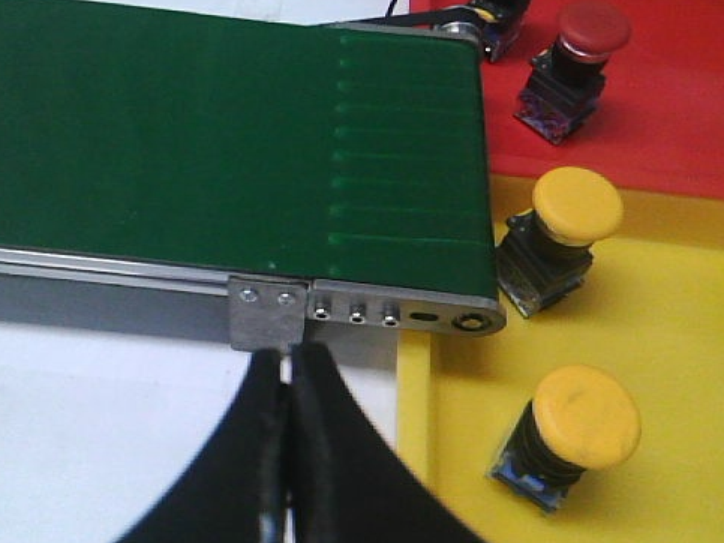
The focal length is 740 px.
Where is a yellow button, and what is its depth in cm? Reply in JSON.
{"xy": [586, 416], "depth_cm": 26.5}
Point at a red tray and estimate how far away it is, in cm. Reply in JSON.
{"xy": [679, 123], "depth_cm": 44.5}
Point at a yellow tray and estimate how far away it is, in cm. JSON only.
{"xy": [670, 311], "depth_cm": 37.3}
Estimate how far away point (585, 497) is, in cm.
32.0
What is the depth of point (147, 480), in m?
0.319
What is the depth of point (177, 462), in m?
0.324
